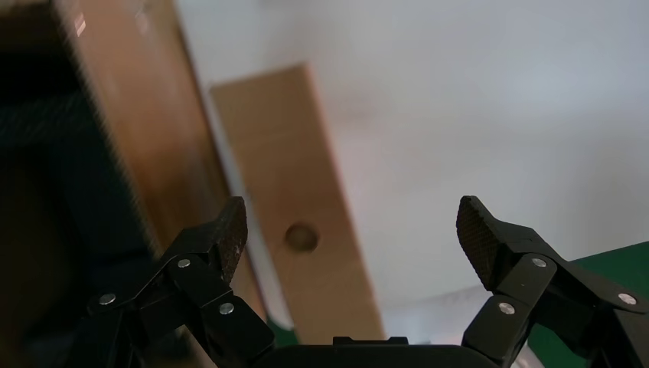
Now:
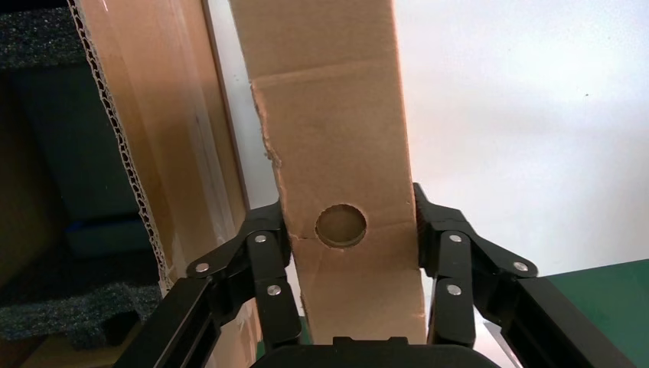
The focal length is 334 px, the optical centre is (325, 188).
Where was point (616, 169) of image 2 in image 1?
[556, 170]
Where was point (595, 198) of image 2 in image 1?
[544, 197]
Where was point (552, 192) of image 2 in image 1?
[503, 196]
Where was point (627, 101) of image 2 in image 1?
[551, 112]
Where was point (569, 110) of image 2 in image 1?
[504, 125]
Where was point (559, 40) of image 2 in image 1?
[481, 69]
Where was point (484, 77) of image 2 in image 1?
[424, 105]
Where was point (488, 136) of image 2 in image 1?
[437, 154]
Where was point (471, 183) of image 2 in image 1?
[429, 196]
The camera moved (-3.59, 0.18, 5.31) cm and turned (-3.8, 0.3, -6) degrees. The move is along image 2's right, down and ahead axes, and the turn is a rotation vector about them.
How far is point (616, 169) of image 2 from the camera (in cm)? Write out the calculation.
Same point in image 1: (556, 170)
Lens distortion: small
Corrected for the turn = (556, 170) rotated by (3.8, -0.3, 6) degrees = (556, 172)
Parallax in x = 556 − 616 = -60 px
Pixels from centre = 556 − 325 = 231 px
Depth = (focal length × move right − pixels from centre × move ahead) ÷ parallax = (334 × (-3.59) − 231 × 5.31) ÷ (-60) = (-1199.06 − 1226.61) ÷ (-60) = -2425.67 ÷ (-60) = 40.4 cm
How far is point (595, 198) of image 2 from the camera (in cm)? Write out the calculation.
Same point in image 1: (544, 197)
Lens distortion: small
Corrected for the turn = (544, 197) rotated by (3.8, -0.3, 6) degrees = (540, 198)
Parallax in x = 540 − 595 = -55 px
Pixels from centre = 540 − 325 = 215 px
Depth = (focal length × move right − pixels from centre × move ahead) ÷ parallax = (334 × (-3.59) − 215 × 5.31) ÷ (-55) = (-1199.06 − 1141.65) ÷ (-55) = -2340.71 ÷ (-55) = 42.6 cm
